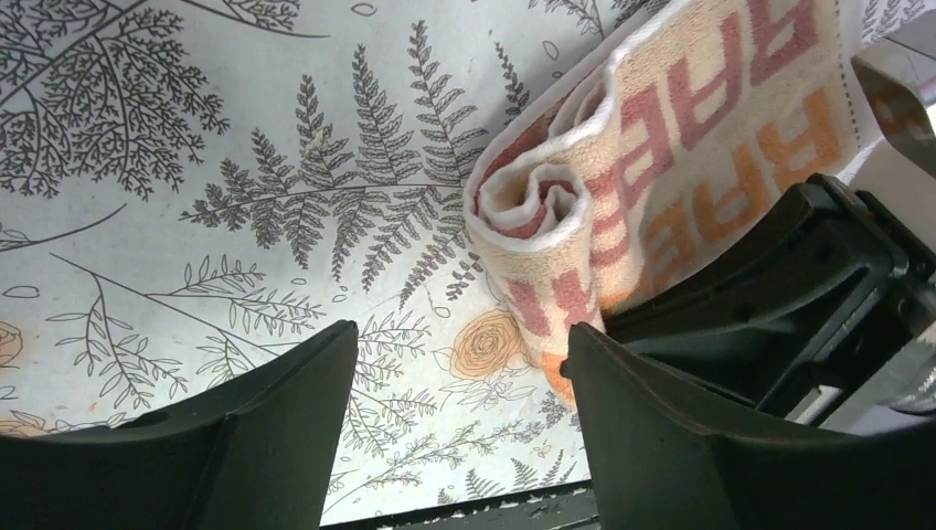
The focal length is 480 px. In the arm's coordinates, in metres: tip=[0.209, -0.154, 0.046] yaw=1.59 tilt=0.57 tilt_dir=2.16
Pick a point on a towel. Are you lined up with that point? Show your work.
Towel: pixel (710, 109)
Going straight down, the gripper lands at: (408, 265)
Offset right in the picture ≈ 0.131 m
Offset up in the picture ≈ 0.047 m
Picture right, in the arm's axes = (cos(yaw), sin(yaw)) = (cos(1.59), sin(1.59)) = (-0.019, 1.000)
Picture up, in the arm's axes = (-sin(yaw), cos(yaw)) = (-1.000, -0.019)
Move = offset right × picture right + offset up × picture up = 0.131 × (-0.019, 1.000) + 0.047 × (-1.000, -0.019) = (-0.049, 0.130) m
Goal = tip + move = (0.209, -0.154) + (-0.049, 0.130) = (0.160, -0.024) m
Distance to move = √((-0.049)² + 0.130²) = 0.139 m
Lined up (within 0.02 m)? 0.139 ≥ 0.02, so no
